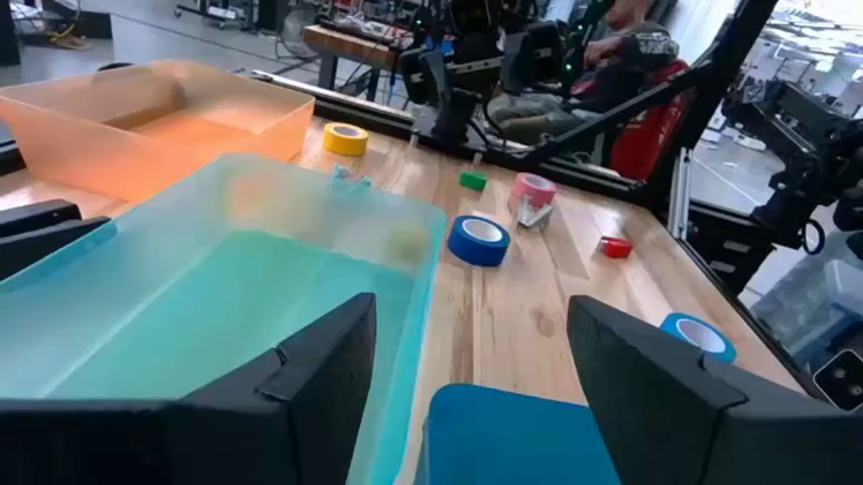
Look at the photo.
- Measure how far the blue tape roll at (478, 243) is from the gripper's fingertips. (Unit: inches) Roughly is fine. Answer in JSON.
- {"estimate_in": 12}
